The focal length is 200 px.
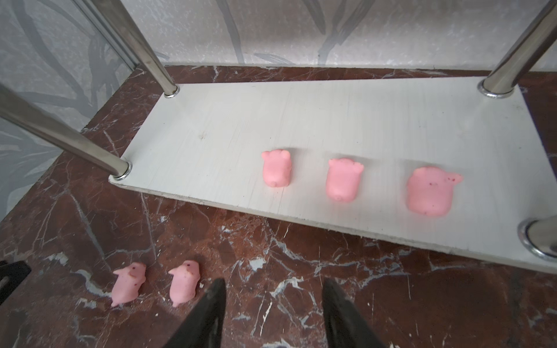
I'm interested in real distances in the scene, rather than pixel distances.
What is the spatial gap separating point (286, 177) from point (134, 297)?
0.26 m

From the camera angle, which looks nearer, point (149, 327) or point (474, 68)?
point (149, 327)

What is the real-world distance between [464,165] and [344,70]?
265 mm

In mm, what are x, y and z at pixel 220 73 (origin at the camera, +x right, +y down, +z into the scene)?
(-141, -227, 470)

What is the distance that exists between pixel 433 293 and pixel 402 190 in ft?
0.35

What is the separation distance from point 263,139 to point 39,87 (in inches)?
23.92

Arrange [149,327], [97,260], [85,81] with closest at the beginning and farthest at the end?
[149,327]
[97,260]
[85,81]

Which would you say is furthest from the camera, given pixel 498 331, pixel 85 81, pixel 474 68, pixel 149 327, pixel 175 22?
pixel 85 81

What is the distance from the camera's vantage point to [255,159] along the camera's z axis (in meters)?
0.25

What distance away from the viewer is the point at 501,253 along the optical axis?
162 mm

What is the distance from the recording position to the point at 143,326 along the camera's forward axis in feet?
0.80

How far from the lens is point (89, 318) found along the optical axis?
10.21 inches

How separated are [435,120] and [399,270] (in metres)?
0.16

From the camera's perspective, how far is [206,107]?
31.6cm

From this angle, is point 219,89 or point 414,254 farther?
point 219,89

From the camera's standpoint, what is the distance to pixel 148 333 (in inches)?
9.36

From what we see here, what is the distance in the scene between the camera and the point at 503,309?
0.638 ft

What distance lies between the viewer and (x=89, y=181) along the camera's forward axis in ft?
1.26

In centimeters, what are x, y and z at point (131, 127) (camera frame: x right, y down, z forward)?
(-33.8, -10.0, 44.1)

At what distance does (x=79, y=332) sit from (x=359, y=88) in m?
0.49

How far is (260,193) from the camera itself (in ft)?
0.74

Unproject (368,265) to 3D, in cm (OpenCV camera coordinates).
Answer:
(10.3, 9.9, 23.1)

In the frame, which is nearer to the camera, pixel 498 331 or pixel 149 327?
pixel 498 331
